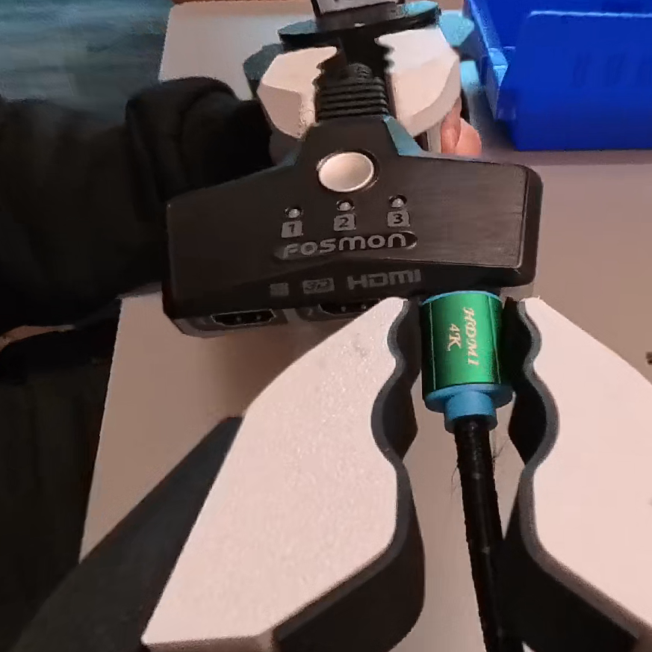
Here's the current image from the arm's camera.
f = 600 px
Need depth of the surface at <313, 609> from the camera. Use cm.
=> 6.7 cm.
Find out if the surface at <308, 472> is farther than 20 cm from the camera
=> No.
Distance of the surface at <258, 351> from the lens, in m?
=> 0.333 m.
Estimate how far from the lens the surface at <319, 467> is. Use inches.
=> 3.4 in.
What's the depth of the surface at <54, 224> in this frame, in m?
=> 0.364 m.
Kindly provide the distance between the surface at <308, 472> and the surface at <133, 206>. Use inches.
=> 11.9 in.
